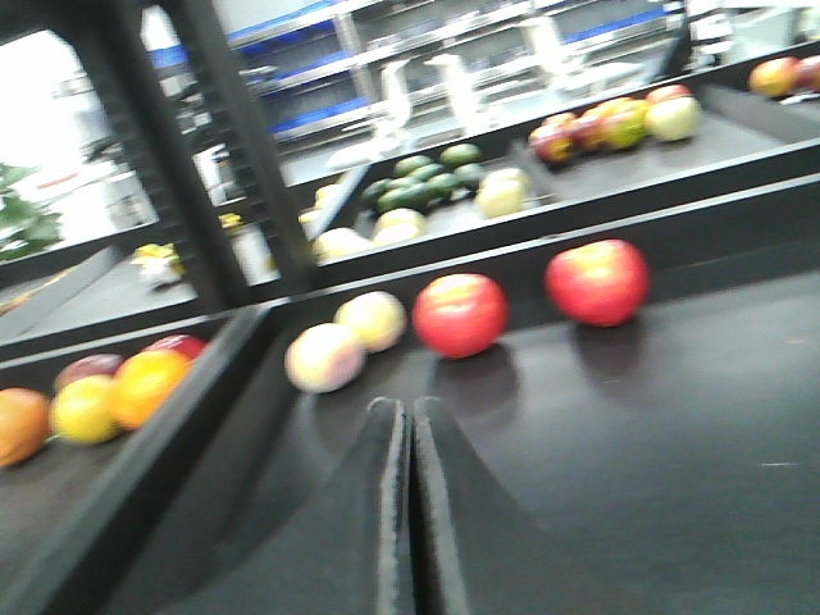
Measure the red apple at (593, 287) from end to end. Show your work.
True span ≈ 10.4 cm
Edges: (552, 300), (648, 270)
Span in the image = sqrt((648 - 552)^2 + (300 - 270)^2) = 101 px
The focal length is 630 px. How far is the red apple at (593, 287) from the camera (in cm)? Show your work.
Distance = focal length * true span / span in the image = 630 * 10.4 / 101 = 64.9 cm
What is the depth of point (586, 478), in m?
0.496
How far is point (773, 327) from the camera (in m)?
0.605
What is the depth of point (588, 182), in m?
1.165
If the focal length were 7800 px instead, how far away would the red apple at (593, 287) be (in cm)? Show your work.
Distance = focal length * true span / span in the image = 7800 * 10.4 / 101 = 803.2 cm
